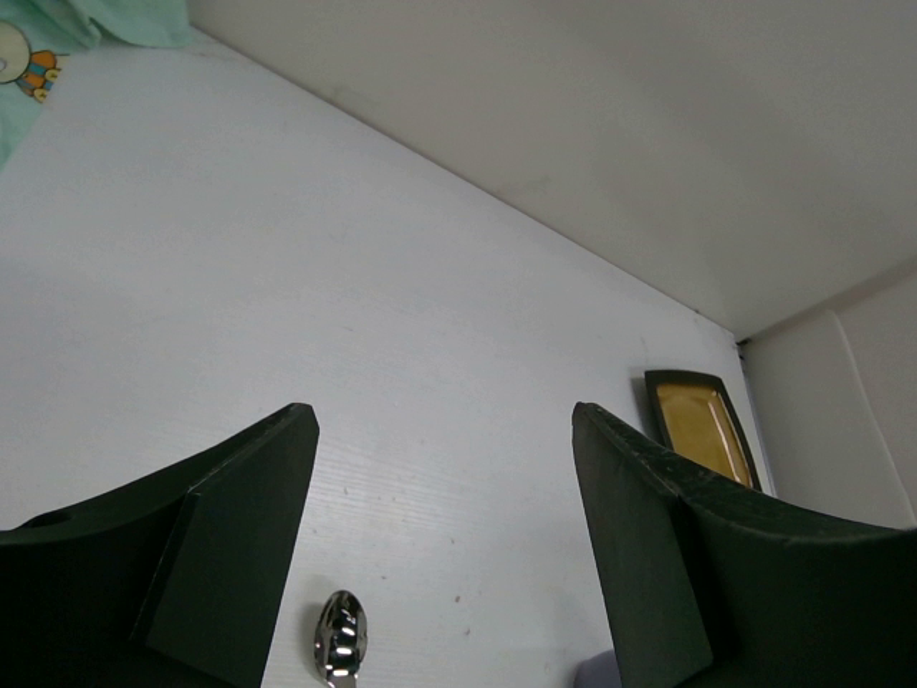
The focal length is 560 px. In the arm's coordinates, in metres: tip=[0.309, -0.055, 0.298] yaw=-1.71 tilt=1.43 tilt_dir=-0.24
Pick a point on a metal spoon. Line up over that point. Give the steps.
Metal spoon: pixel (341, 624)
Going straight down, the gripper lands at: (196, 559)
Gap right in the picture: about 0.096 m
Gap up in the picture: about -0.037 m
Picture right, in the arm's axes = (cos(yaw), sin(yaw)) = (cos(-1.71), sin(-1.71)) = (-0.139, -0.990)
Picture up, in the arm's axes = (-sin(yaw), cos(yaw)) = (0.990, -0.139)
Move = gap right * picture right + gap up * picture up = 0.096 * (-0.139, -0.990) + (-0.037) * (0.990, -0.139) = (-0.050, -0.090) m
Goal = tip + move = (0.309, -0.055) + (-0.050, -0.090) = (0.259, -0.145) m
Length of the move = sqrt((-0.050)^2 + (-0.090)^2) = 0.103 m
Lined up to begin with (within 0.02 m)? 0.103 >= 0.02, so no
